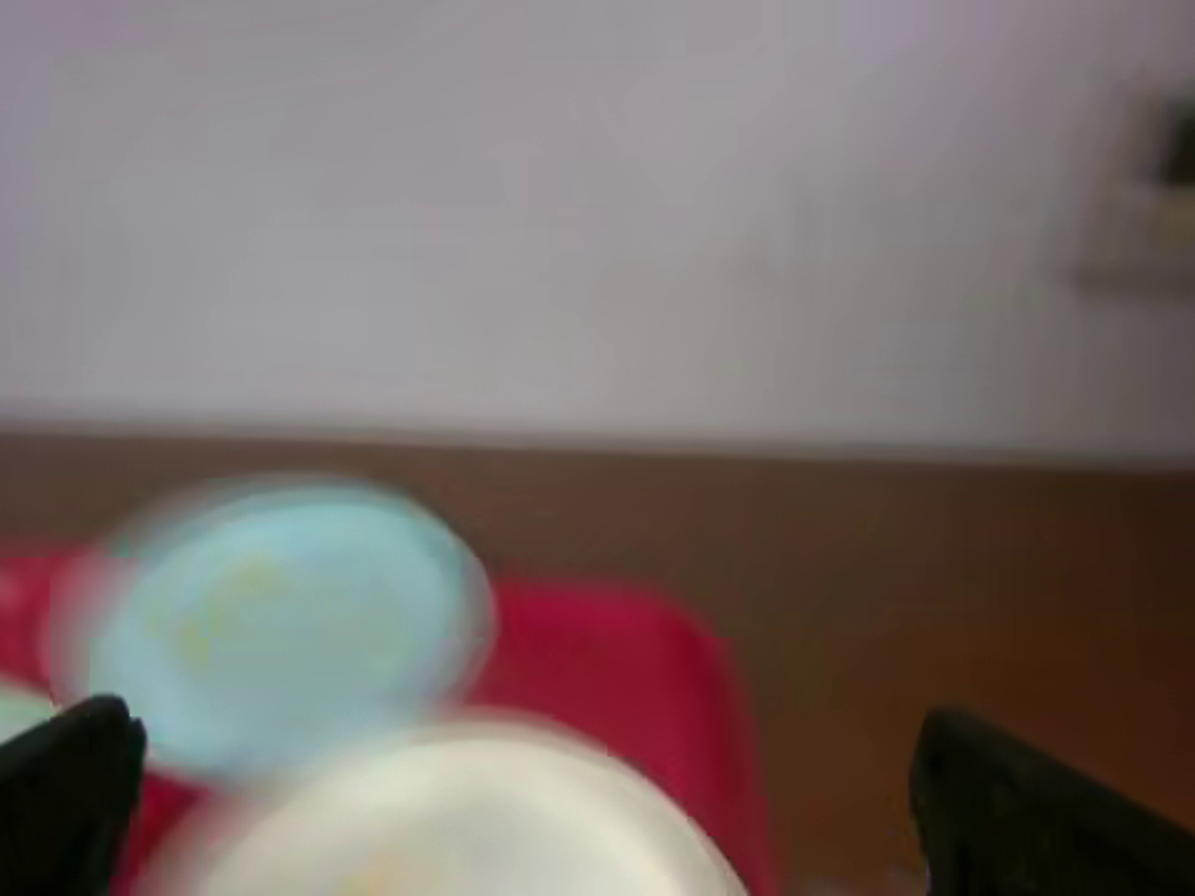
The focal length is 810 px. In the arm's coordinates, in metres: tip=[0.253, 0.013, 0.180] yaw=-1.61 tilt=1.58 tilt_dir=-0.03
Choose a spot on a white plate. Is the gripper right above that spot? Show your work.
White plate: pixel (454, 810)
Spot straight below the gripper: below the picture
Gap right in the picture ≈ -0.028 m
Gap up in the picture ≈ 0.147 m
Picture right, in the arm's axes = (cos(yaw), sin(yaw)) = (cos(-1.61), sin(-1.61)) = (-0.039, -0.999)
Picture up, in the arm's axes = (-sin(yaw), cos(yaw)) = (0.999, -0.039)
Move = gap right × picture right + gap up × picture up = -0.028 × (-0.039, -0.999) + 0.147 × (0.999, -0.039) = (0.148, 0.022) m
New position = tip + move = (0.253, 0.013) + (0.148, 0.022) = (0.401, 0.035) m
Length of the move = √(0.148² + 0.022²) = 0.150 m
Lined up (within 0.02 m)? 0.150 ≥ 0.02, so no
